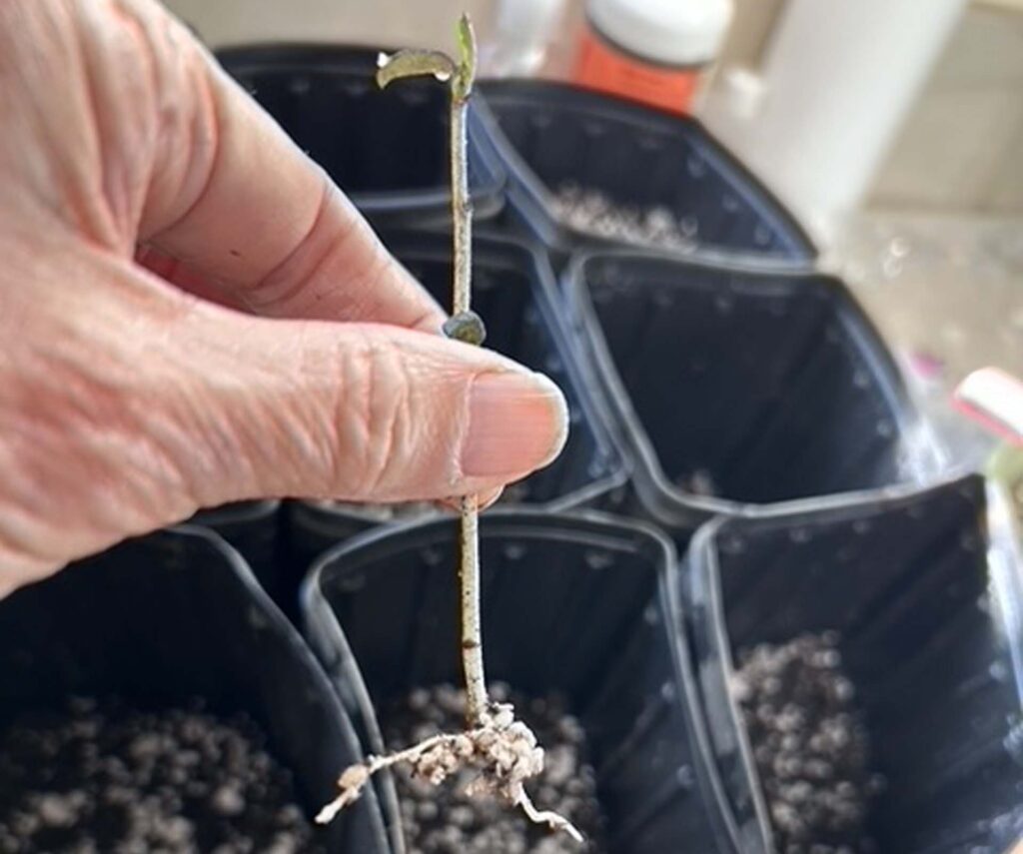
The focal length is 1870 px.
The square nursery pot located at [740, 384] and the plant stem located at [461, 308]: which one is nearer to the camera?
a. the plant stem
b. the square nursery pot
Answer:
a
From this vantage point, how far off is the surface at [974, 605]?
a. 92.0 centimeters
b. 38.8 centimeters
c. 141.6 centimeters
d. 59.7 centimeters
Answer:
b
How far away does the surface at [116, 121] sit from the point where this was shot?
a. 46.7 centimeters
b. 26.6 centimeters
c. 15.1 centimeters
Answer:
b
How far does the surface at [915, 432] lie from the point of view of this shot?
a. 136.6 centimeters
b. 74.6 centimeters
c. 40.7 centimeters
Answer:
c
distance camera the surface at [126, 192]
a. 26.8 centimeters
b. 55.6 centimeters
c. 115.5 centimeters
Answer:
a
